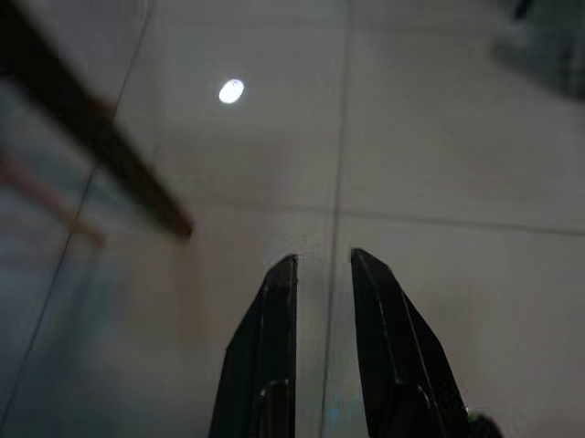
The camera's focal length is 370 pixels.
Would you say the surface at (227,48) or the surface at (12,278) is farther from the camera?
The surface at (227,48).
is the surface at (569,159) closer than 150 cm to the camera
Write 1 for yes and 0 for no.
1
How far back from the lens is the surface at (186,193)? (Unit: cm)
84.2 cm.
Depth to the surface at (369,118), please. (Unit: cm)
87.5 cm.
